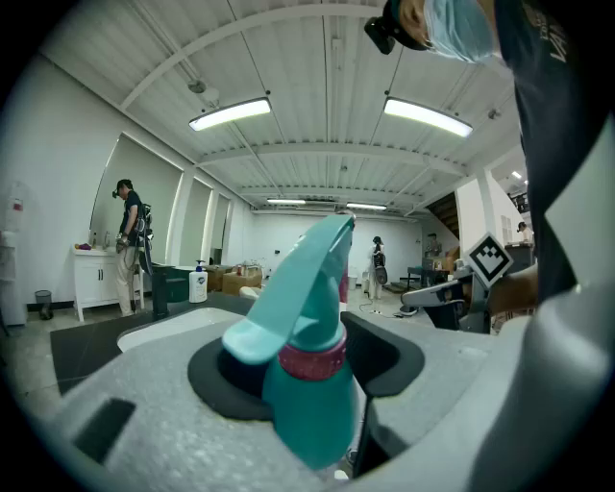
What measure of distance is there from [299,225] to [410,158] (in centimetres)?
374.1

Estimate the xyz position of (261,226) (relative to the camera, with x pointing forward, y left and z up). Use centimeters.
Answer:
(508.3, 168.1, 61.4)

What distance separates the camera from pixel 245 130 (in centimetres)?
193.4

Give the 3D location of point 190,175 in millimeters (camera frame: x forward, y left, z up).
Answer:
(2524, 2611, 1511)

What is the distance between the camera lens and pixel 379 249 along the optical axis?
3730 mm

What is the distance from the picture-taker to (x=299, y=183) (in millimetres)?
3754

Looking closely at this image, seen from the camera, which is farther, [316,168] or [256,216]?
[256,216]

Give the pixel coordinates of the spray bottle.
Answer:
[306, 405]

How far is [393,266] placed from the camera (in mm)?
4959

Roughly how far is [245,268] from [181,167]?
2.61 meters

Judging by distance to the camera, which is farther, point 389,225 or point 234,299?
point 389,225

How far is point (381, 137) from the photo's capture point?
1.89 m

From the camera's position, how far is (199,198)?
2.96 m

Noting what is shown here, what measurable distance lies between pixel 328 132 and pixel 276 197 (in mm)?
2896

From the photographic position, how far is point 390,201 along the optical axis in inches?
148.28

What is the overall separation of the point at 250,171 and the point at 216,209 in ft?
4.93

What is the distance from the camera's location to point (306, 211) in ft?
16.03

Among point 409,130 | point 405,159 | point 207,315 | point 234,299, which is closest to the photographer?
point 207,315
